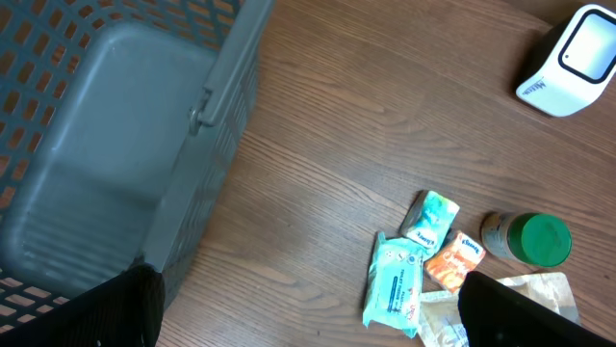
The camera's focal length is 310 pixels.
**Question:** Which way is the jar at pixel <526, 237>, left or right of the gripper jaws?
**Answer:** I'm going with right.

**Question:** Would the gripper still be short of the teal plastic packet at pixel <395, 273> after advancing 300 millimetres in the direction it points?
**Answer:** no

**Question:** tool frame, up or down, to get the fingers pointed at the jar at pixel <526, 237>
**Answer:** For pointing at the jar at pixel <526, 237>, the required vertical shift in the gripper's frame is down.

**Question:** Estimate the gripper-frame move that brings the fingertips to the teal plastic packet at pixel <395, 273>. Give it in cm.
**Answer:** It's 11.8 centimetres to the right, 23.8 centimetres down and 25.5 centimetres forward in the gripper's frame.

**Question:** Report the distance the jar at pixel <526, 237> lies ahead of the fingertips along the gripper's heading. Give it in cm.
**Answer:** I'd say 23.8 centimetres.

